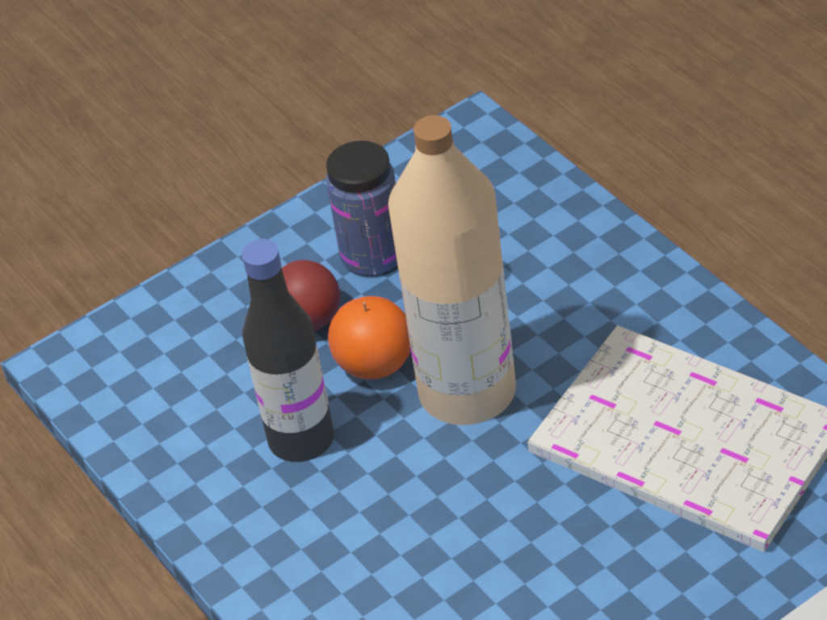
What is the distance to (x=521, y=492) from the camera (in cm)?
186.8

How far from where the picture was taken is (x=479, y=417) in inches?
75.68

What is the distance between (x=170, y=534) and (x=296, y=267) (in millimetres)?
278

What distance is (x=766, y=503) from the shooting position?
1815mm

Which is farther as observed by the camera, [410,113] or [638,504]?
[410,113]

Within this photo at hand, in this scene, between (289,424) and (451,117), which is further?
(451,117)

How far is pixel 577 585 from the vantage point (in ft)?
5.886

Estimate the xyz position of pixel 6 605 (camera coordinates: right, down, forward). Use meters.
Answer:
(-0.493, 0.358, 2.653)

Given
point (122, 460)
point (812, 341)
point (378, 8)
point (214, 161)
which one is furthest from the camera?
point (378, 8)

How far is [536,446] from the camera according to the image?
74.27 inches

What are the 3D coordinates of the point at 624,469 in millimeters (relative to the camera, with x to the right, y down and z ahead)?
(179, 135, 1856)

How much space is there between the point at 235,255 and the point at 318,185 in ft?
0.392

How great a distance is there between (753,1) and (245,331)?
167.6cm

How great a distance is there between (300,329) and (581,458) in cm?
26.7

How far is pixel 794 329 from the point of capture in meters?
2.826

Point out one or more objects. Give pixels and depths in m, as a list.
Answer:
- bottle [283, 361]: 1.824 m
- book [687, 437]: 1.873 m

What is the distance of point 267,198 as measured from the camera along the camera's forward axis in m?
3.106

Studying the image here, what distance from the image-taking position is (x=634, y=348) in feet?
6.399
